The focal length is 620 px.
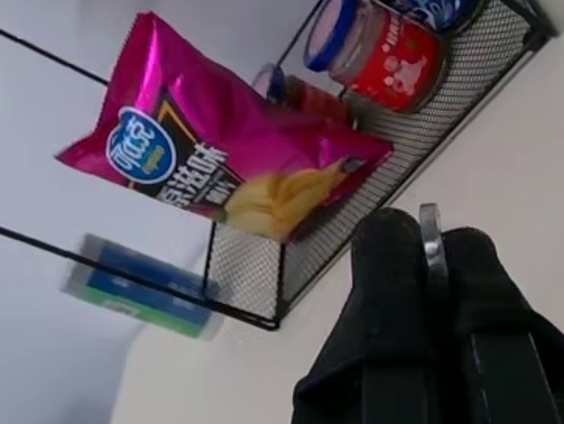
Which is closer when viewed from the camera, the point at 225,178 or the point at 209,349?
the point at 225,178

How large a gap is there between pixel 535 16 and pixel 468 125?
0.072 meters

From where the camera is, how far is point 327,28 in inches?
14.89

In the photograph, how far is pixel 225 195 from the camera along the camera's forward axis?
1.361 feet

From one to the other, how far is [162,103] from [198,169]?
0.047 metres

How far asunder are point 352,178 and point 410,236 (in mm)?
346

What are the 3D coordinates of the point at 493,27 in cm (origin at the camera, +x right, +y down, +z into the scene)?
(12.8, -11.2, 35.9)

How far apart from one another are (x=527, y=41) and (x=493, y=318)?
0.284 meters

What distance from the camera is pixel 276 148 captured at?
1.296 feet

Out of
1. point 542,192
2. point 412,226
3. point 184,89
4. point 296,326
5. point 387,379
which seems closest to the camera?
point 387,379

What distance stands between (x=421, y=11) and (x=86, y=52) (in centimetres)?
32.5

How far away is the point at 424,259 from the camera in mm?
83

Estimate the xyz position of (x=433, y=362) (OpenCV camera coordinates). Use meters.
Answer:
(0.016, 0.016, 0.062)

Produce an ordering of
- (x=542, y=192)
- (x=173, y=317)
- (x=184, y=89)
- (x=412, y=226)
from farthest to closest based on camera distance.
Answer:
1. (x=173, y=317)
2. (x=184, y=89)
3. (x=542, y=192)
4. (x=412, y=226)

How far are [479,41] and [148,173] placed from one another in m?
0.223

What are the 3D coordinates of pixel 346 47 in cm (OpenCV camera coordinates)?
(4.0, -10.0, 37.2)

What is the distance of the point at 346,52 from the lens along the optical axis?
1.226 ft

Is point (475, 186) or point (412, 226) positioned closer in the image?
point (412, 226)

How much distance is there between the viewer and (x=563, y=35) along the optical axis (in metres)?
0.297

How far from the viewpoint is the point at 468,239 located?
87 millimetres

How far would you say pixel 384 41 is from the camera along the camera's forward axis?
0.373 metres

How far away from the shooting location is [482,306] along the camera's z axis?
69 mm

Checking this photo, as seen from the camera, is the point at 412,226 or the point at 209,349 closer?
the point at 412,226
